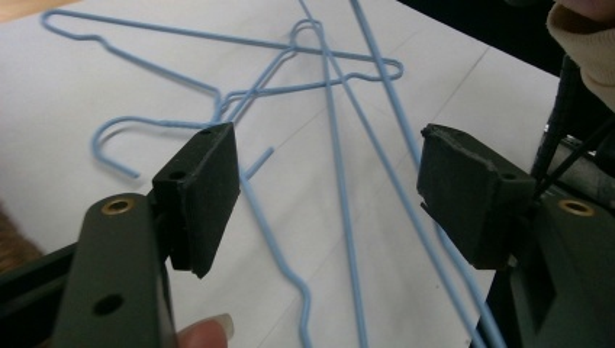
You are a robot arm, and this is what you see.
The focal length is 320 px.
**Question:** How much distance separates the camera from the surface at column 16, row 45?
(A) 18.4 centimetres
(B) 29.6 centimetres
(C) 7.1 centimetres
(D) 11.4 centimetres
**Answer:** B

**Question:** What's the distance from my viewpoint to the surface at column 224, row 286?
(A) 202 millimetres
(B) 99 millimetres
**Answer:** A

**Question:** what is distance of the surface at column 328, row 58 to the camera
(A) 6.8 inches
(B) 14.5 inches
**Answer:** B

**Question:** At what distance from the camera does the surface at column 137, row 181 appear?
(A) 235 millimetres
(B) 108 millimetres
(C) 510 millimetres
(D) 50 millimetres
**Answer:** A

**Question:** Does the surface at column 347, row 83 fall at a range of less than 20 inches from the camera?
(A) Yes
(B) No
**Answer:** A

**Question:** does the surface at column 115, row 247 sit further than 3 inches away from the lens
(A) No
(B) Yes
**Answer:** A

